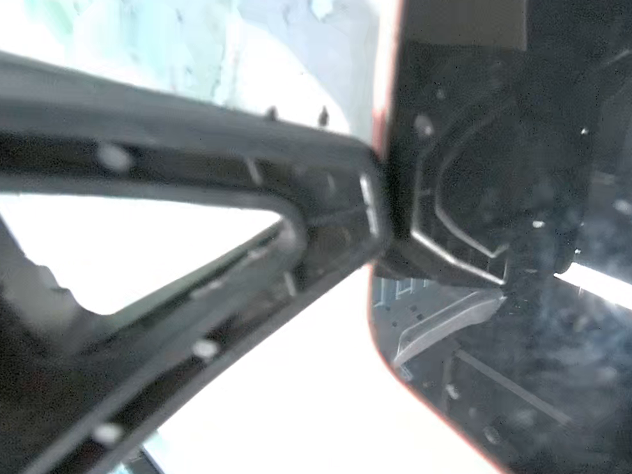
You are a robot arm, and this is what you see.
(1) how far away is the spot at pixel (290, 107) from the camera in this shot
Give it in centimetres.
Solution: It's 10.1 centimetres away.
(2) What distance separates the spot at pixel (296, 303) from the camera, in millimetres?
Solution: It's roughly 63 millimetres from the lens.
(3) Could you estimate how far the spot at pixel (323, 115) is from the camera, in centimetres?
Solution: It's about 9.3 centimetres away.
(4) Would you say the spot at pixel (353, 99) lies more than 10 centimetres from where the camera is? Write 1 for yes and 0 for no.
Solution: 0
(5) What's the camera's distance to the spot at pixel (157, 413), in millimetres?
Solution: It's roughly 65 millimetres from the lens.
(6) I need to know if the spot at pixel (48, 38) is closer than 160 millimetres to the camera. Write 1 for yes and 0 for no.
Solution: 0
